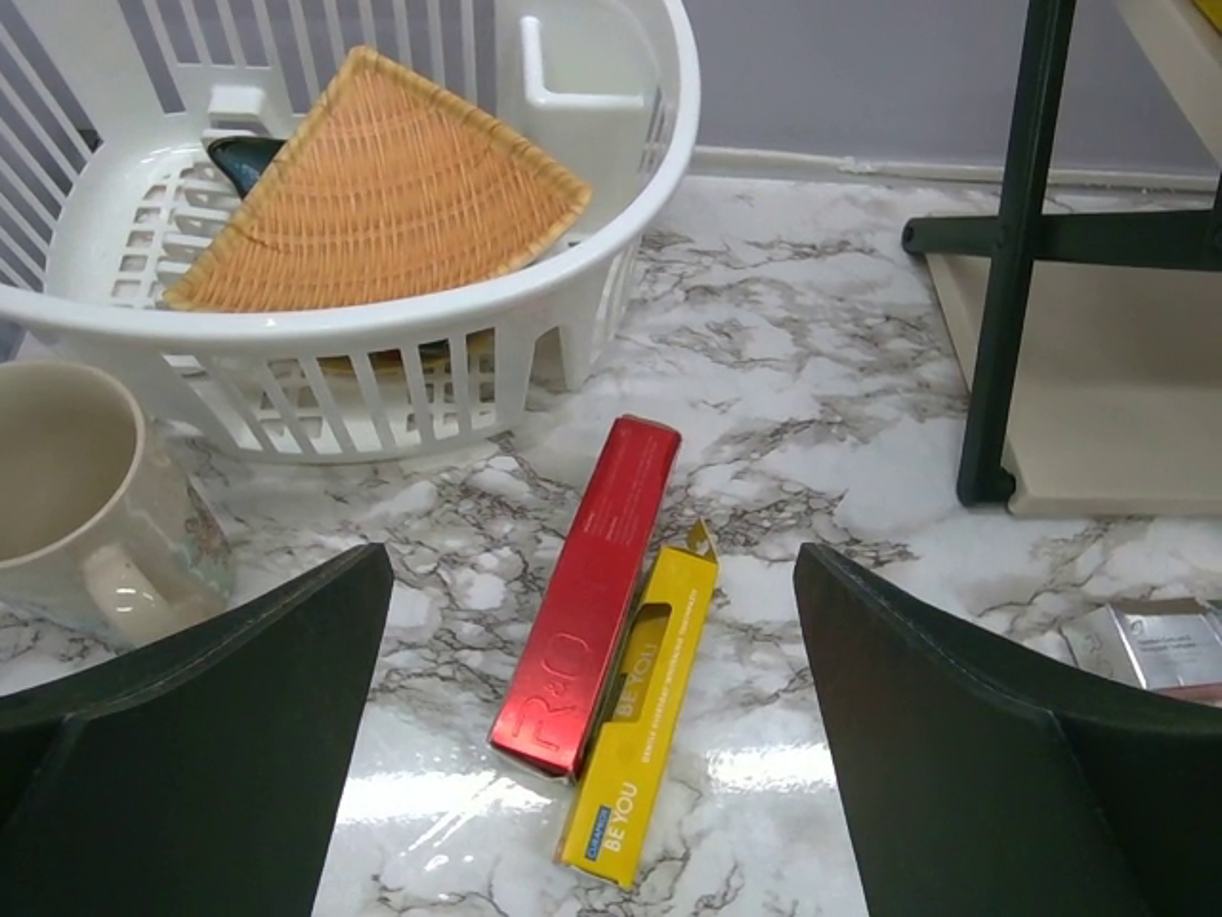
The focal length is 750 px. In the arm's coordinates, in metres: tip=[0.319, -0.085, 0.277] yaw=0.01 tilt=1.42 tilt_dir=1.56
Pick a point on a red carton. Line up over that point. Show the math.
Red carton: at (545, 725)
Going straight down, the gripper lands at: (550, 757)
Gap right in the image ≈ -0.003 m
Gap up in the image ≈ 0.014 m
Image right, in the arm's axes = (cos(yaw), sin(yaw)) = (cos(0.01), sin(0.01)) = (1.000, 0.010)
Image up, in the arm's axes = (-sin(yaw), cos(yaw)) = (-0.010, 1.000)
Move = gap right × image right + gap up × image up = -0.003 × (1.000, 0.010) + 0.014 × (-0.010, 1.000) = (-0.003, 0.014) m
New position = tip + move = (0.319, -0.085) + (-0.003, 0.014) = (0.316, -0.071) m
Length of the move = √((-0.003)² + 0.014²) = 0.014 m
Lined up to begin with (within 0.02 m)? 0.014 < 0.02, so yes
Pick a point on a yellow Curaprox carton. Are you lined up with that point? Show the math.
Yellow Curaprox carton: at (608, 816)
Going straight down, the gripper lands at: (550, 757)
Gap right in the image ≈ 0.028 m
Gap up in the image ≈ -0.023 m
Image right, in the arm's axes = (cos(yaw), sin(yaw)) = (cos(0.01), sin(0.01)) = (1.000, 0.010)
Image up, in the arm's axes = (-sin(yaw), cos(yaw)) = (-0.010, 1.000)
Move = gap right × image right + gap up × image up = 0.028 × (1.000, 0.010) + (-0.023) × (-0.010, 1.000) = (0.028, -0.023) m
New position = tip + move = (0.319, -0.085) + (0.028, -0.023) = (0.347, -0.108) m
Length of the move = √(0.028² + (-0.023)²) = 0.036 m
Lined up (within 0.02 m)? 0.036 ≥ 0.02, so no
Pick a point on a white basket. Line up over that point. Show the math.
White basket: at (596, 77)
Going straight down, the gripper lands at: (550, 757)
Gap right in the image ≈ 0.010 m
Gap up in the image ≈ 0.416 m
Image right, in the arm's axes = (cos(yaw), sin(yaw)) = (cos(0.01), sin(0.01)) = (1.000, 0.010)
Image up, in the arm's axes = (-sin(yaw), cos(yaw)) = (-0.010, 1.000)
Move = gap right × image right + gap up × image up = 0.010 × (1.000, 0.010) + 0.416 × (-0.010, 1.000) = (0.006, 0.416) m
New position = tip + move = (0.319, -0.085) + (0.006, 0.416) = (0.325, 0.331) m
Length of the move = √(0.006² + 0.416²) = 0.416 m
Lined up to begin with (within 0.02 m)? 0.416 ≥ 0.02, so no
